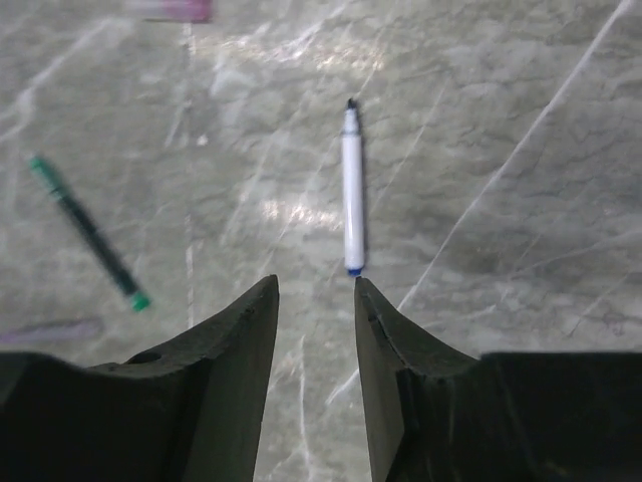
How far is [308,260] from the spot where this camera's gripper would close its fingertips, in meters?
0.07

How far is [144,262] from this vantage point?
0.825ft

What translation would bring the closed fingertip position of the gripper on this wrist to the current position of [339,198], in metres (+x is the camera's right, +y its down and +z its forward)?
(0.011, -0.040, 0.055)

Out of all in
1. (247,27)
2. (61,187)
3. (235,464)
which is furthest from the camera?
(61,187)

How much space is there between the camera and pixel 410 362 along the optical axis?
7.2 centimetres

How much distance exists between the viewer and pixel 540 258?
0.19 metres

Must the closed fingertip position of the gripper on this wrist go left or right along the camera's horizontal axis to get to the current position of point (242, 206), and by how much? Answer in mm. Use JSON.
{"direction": "left", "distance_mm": 43}

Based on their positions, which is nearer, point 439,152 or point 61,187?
point 439,152

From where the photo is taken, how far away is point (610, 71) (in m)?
0.16

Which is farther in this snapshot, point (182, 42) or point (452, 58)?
point (182, 42)

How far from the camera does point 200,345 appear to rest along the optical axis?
0.08 metres

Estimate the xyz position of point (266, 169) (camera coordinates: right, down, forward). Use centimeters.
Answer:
(-3.3, -3.7, 21.0)

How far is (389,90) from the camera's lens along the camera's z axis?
0.597ft

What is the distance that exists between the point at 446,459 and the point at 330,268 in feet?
0.57

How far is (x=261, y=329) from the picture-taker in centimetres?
11.7

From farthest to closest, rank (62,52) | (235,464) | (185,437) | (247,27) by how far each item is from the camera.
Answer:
1. (62,52)
2. (247,27)
3. (235,464)
4. (185,437)

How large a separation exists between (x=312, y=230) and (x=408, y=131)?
7.1 centimetres

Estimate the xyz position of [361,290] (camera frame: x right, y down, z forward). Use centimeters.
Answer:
(1.1, 1.7, 12.7)

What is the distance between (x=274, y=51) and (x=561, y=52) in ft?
0.41

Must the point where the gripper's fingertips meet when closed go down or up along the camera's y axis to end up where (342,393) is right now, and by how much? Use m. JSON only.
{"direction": "down", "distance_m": 0.076}

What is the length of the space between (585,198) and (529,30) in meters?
0.08

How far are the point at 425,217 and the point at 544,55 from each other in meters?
0.08

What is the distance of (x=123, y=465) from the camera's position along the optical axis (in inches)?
1.91

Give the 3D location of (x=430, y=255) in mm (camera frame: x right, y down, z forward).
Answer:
(52, 8, 201)

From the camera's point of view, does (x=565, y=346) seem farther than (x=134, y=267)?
No

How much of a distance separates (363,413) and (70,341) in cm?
22.5

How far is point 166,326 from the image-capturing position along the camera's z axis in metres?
0.26
